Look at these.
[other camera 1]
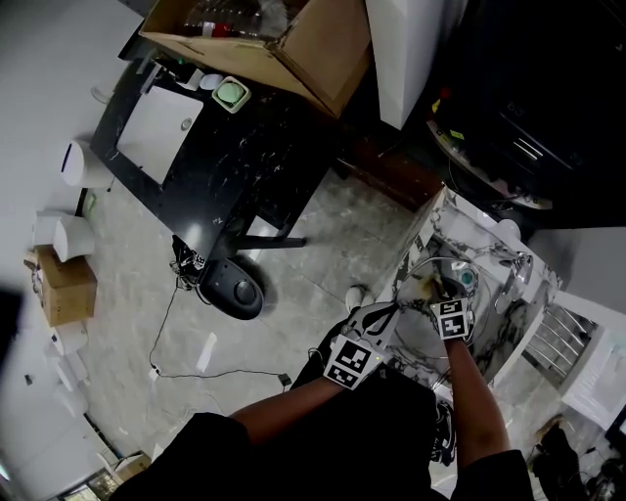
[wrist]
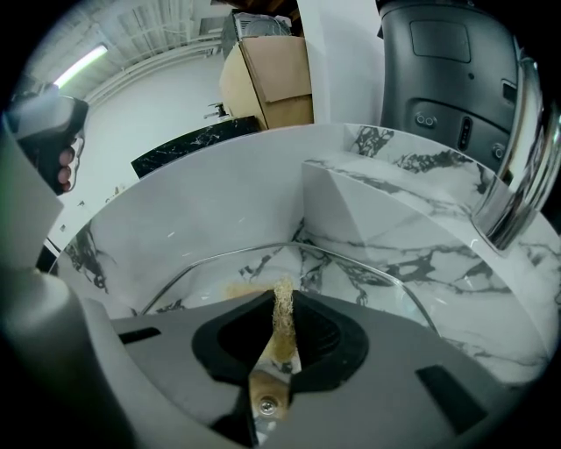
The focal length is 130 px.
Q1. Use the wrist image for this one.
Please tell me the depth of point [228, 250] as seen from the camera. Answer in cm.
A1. 16.5

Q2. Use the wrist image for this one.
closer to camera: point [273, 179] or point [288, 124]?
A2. point [273, 179]

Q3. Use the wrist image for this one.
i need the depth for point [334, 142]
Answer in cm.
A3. 15.5

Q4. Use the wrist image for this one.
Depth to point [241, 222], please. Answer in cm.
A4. 15.3

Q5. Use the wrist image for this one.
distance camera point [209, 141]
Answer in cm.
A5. 41.1

